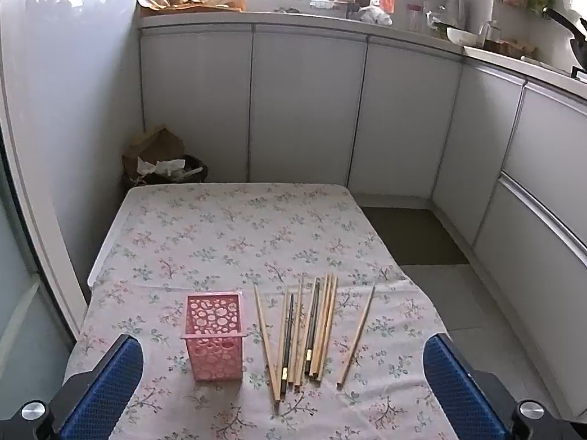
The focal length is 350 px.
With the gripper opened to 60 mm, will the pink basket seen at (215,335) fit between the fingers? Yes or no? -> No
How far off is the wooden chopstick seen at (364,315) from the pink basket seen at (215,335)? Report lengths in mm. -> 275 mm
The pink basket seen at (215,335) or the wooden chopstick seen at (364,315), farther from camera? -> The wooden chopstick
